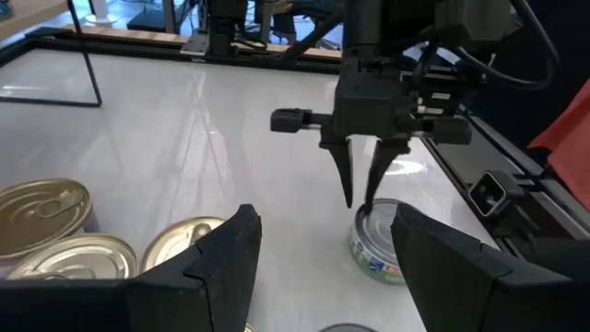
Question: Relative move from jaws to the gold-lidded tin @ (87, 256)?
Answer: Expressed in the hand's own frame, the displacement to the gold-lidded tin @ (87, 256) is 16.8 centimeters left, 8.1 centimeters down and 8.7 centimeters forward.

Question: the silver-lidded tin @ (370, 238) less than 10 centimeters from the end effector fingertips
Reply YES or NO.
Answer: NO

Question: What's the distance between the gripper's fingertips and the gold lid @ (46, 206)?
Answer: From the fingertips, the distance to the gold lid @ (46, 206) comes to 26.8 centimeters.

